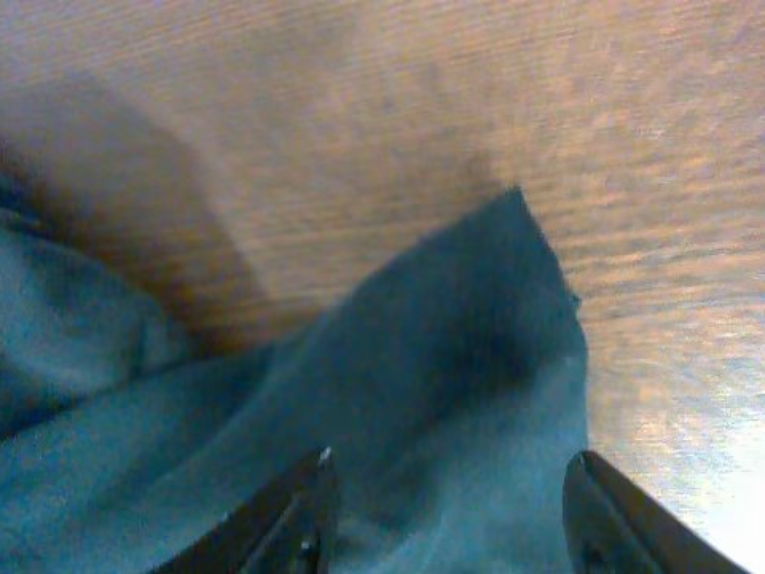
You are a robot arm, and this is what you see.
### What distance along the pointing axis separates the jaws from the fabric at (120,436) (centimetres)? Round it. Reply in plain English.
Measured along the approach axis, the fingertips are short of the fabric at (120,436) by 6 centimetres.

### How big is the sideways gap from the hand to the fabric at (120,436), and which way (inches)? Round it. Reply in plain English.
Measured left/right from the fingertips, the fabric at (120,436) sits 4 inches to the left.

